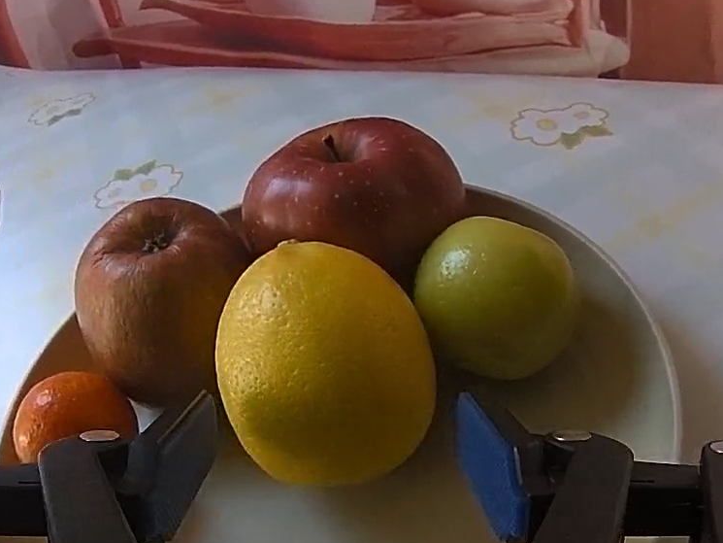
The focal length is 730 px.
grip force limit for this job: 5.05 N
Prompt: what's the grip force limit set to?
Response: 5.05 N

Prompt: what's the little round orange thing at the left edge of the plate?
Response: it looks like a small citrus fruit, something like a mandarin or kumquat.

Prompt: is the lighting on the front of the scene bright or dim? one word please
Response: dim

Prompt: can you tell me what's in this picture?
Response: a gripper's two jaws reach toward a plate of assorted fruit sitting on a flowery tablecloth.

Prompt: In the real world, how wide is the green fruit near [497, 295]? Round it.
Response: 5 cm

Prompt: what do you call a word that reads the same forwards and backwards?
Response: a palindrome

